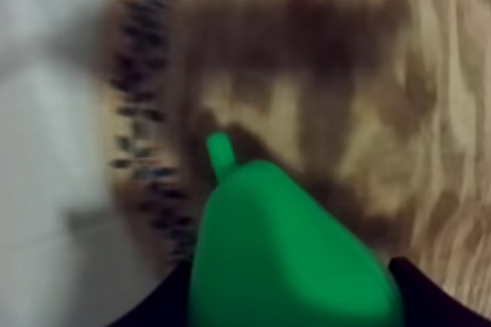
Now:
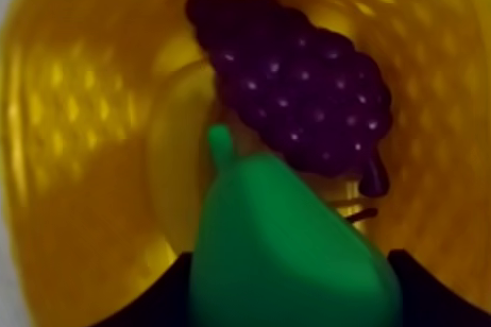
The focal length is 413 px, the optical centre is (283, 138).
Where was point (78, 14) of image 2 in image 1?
out of view
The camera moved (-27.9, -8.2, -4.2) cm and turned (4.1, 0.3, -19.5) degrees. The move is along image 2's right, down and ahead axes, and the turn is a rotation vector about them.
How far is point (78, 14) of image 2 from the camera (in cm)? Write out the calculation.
Match in image 1: out of view, so can't triangulate
Estimated depth ≈ 15.7 cm
